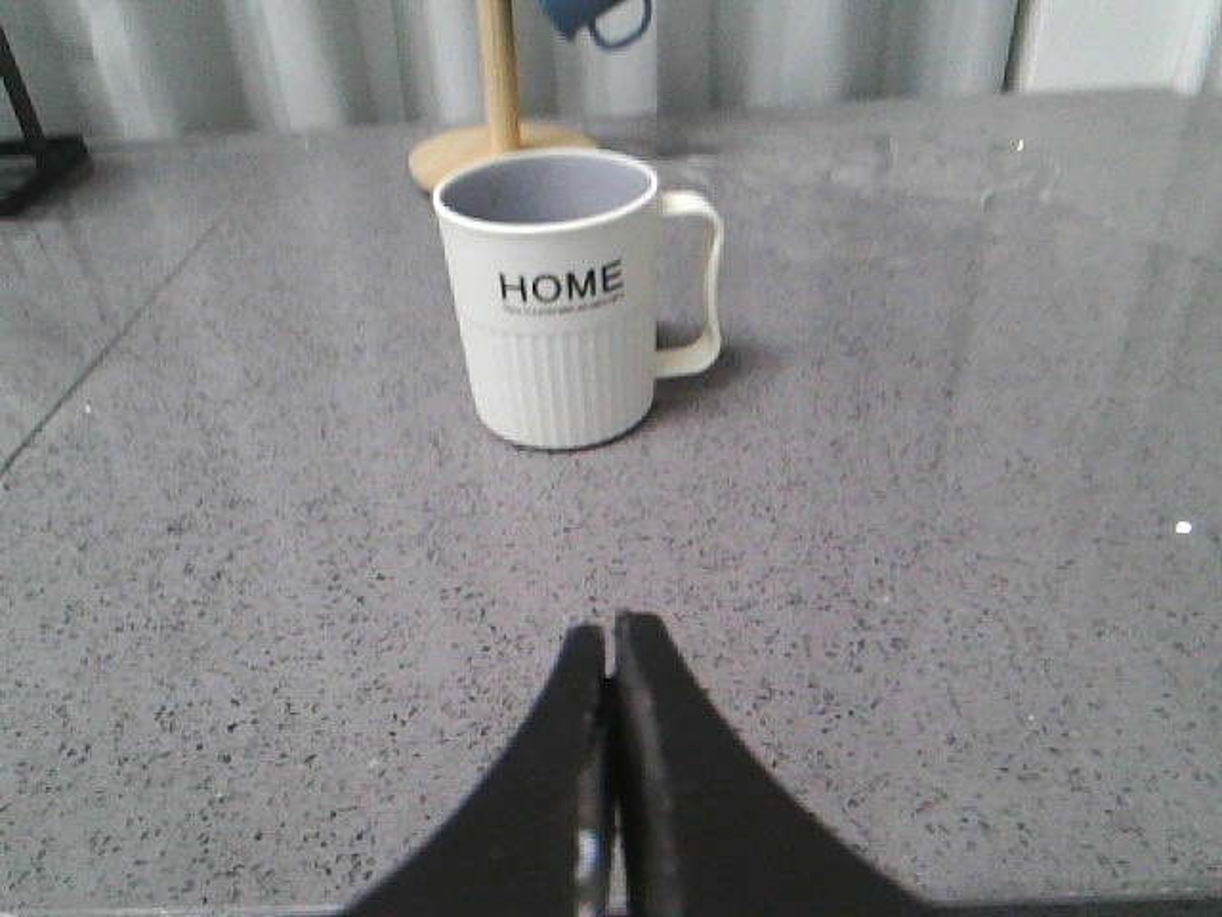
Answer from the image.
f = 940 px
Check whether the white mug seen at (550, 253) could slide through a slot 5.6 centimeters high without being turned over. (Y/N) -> N.
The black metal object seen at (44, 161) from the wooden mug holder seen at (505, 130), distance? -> 32.0 centimeters.
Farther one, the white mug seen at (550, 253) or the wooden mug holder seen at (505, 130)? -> The wooden mug holder.
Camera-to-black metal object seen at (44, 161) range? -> 64.6 centimeters.
